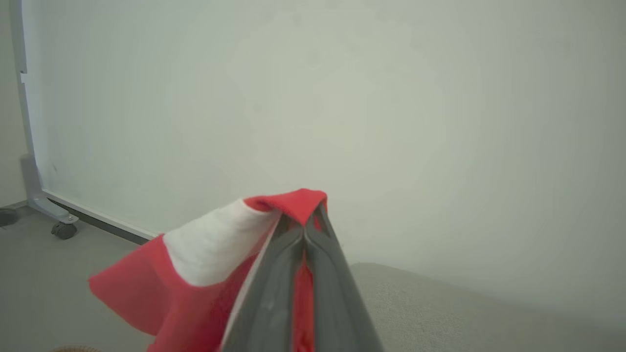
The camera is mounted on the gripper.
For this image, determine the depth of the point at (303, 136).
58.6 cm.
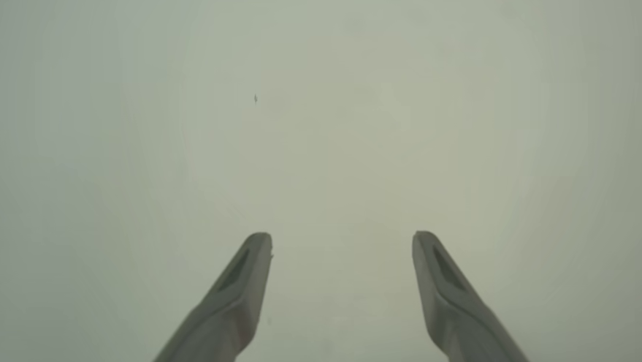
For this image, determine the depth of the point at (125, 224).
50.9 cm.
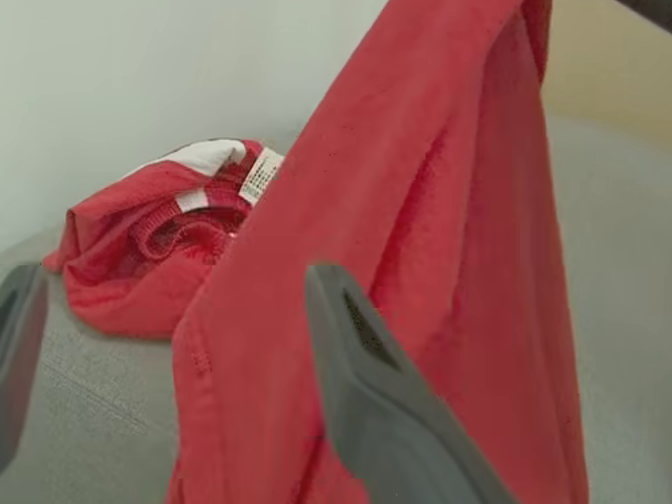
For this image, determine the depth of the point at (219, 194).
47.4 cm.
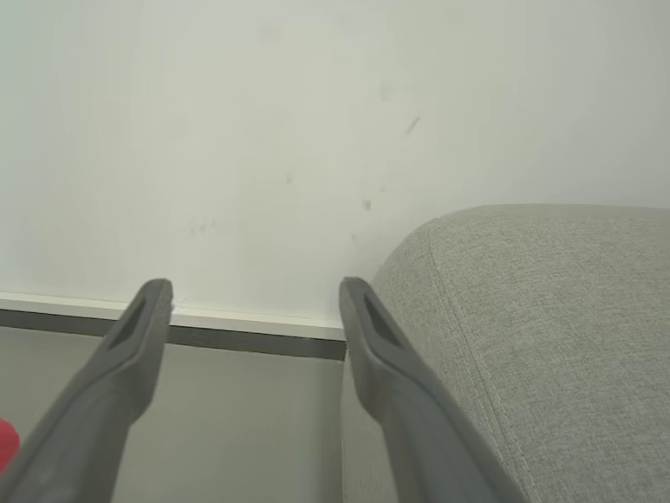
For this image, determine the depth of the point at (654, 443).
16.3 cm.
